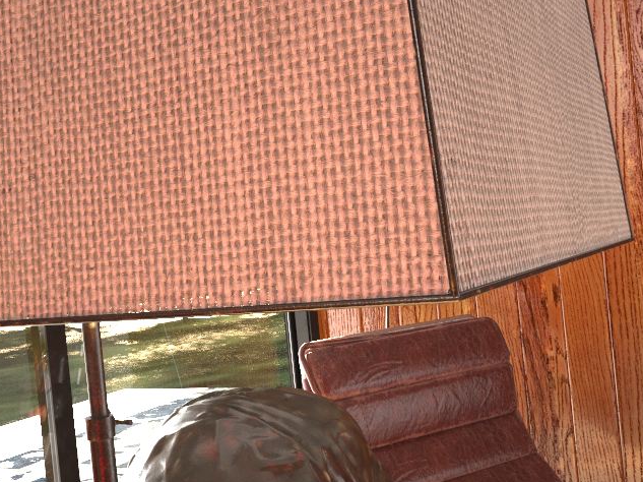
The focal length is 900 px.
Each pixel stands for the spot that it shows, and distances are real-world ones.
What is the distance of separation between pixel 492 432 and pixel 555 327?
0.46 meters

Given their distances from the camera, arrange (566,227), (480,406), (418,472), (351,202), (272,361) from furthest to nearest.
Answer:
1. (272,361)
2. (480,406)
3. (418,472)
4. (566,227)
5. (351,202)

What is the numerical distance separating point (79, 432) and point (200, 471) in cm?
163

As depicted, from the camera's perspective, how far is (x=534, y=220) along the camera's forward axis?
0.32 m

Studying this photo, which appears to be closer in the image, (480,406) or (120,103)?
(120,103)

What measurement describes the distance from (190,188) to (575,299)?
2.27 m

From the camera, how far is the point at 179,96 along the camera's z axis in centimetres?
27

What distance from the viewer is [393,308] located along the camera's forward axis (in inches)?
105

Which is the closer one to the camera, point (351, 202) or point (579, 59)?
point (351, 202)

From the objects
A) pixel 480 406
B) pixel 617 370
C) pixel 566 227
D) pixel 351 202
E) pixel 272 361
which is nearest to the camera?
pixel 351 202

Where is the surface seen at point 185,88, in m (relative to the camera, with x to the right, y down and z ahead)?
(-0.04, -0.05, 0.27)

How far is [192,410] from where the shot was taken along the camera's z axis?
1.34 feet

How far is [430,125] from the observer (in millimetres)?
235

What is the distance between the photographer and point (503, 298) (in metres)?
2.51

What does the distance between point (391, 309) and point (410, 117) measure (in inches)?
96.1

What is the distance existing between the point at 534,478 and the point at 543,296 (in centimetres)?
57

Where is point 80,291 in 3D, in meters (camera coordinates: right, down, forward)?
(-0.08, 0.02, 0.29)

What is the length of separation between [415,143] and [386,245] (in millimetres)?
28

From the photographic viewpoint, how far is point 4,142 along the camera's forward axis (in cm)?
31

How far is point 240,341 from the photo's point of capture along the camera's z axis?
2487 millimetres

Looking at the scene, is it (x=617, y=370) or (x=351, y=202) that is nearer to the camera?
(x=351, y=202)

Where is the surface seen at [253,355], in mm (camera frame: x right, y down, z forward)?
(-192, 323, 2540)

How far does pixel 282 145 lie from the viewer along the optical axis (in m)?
0.26
